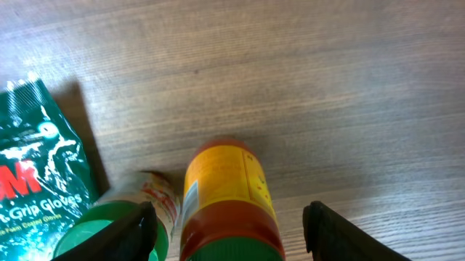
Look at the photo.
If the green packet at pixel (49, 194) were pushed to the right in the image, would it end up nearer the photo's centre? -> Yes.
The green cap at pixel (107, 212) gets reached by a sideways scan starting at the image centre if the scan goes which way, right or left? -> Left.
